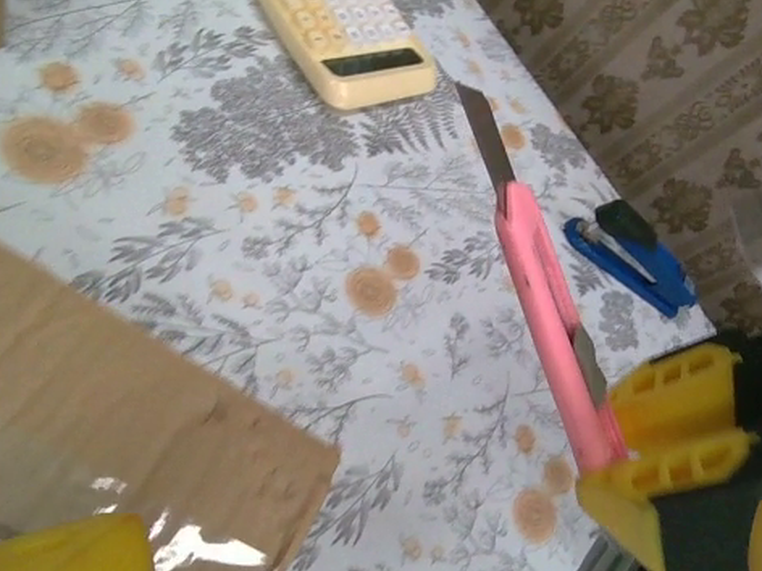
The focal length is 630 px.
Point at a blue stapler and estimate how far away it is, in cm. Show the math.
Location: (623, 245)
Opposite edges: (615, 278), (657, 237)
Size in the image = √((657 - 615)² + (278 - 237)²) = 59 px
Actual size ≈ 5.6 cm
Distance from the camera = focal length · actual size / size in the image = 630 · 5.6 / 59 = 59.8 cm
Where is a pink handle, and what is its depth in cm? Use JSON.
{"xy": [533, 265], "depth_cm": 20.2}
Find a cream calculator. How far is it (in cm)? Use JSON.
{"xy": [354, 47], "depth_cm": 51.4}
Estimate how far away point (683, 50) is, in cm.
63.6
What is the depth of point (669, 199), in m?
0.713
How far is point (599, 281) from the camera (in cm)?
60.7
